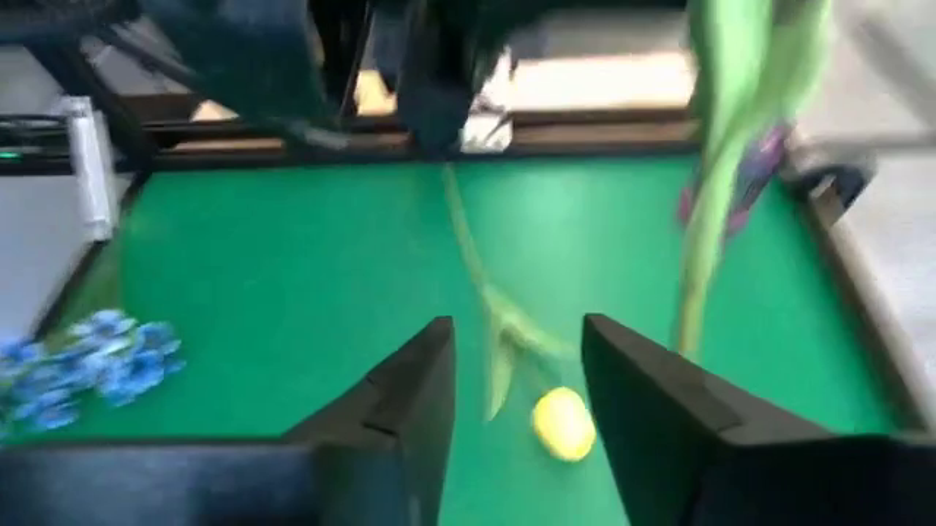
After going 10 cm forward, am I still short of the purple vase?
yes
Relative to the gripper, how far over to the left or right is the purple vase?
23.4 cm right, more or less.
